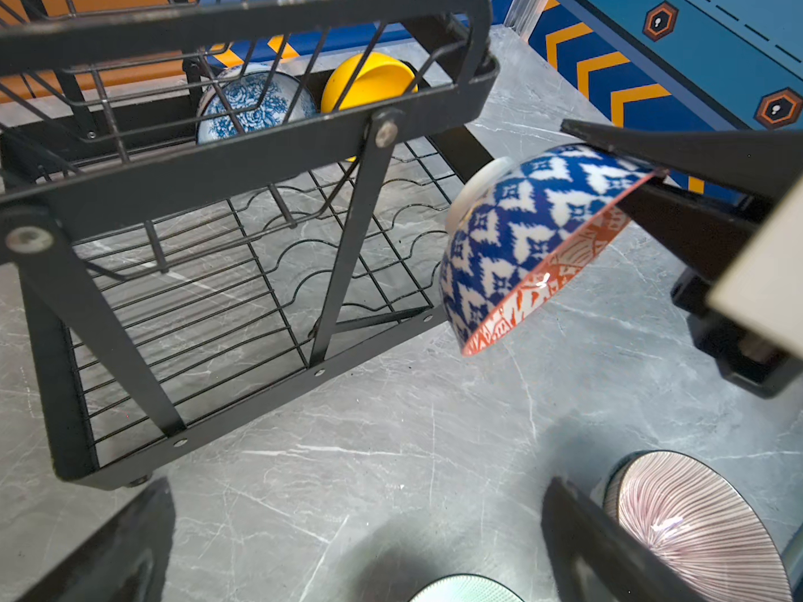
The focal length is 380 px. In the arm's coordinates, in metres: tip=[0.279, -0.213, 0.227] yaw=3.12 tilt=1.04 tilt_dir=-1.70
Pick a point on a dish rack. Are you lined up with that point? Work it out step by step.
Dish rack: at (243, 171)
Where the gripper would land if lowered vertically: (303, 530)
Error right in the picture ≈ -0.037 m
Error up in the picture ≈ 0.073 m
Picture right, in the arm's axes = (cos(yaw), sin(yaw)) = (cos(3.12), sin(3.12)) = (-1.000, 0.022)
Picture up, in the arm's axes = (-sin(yaw), cos(yaw)) = (-0.022, -1.000)
Move = error right · picture right + error up · picture up = -0.037 · (-1.000, 0.022) + 0.073 · (-0.022, -1.000) = (0.035, -0.074) m
Goal = tip + move = (0.279, -0.213) + (0.035, -0.074) = (0.314, -0.287) m
Length of the move = √(0.035² + (-0.074)²) = 0.082 m
Lined up (within 0.02 m)? 0.082 ≥ 0.02, so no
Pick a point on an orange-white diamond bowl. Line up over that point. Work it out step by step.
Orange-white diamond bowl: at (525, 226)
Where the gripper would land if lowered vertically: (303, 530)
Error right in the picture ≈ 0.063 m
Error up in the picture ≈ 0.085 m
Picture right, in the arm's axes = (cos(yaw), sin(yaw)) = (cos(3.12), sin(3.12)) = (-1.000, 0.022)
Picture up, in the arm's axes = (-sin(yaw), cos(yaw)) = (-0.022, -1.000)
Move = error right · picture right + error up · picture up = 0.063 · (-1.000, 0.022) + 0.085 · (-0.022, -1.000) = (-0.065, -0.084) m
Goal = tip + move = (0.279, -0.213) + (-0.065, -0.084) = (0.214, -0.297) m
Length of the move = √((-0.065)² + (-0.084)²) = 0.106 m
Lined up already (within 0.02 m)? 0.106 ≥ 0.02, so no
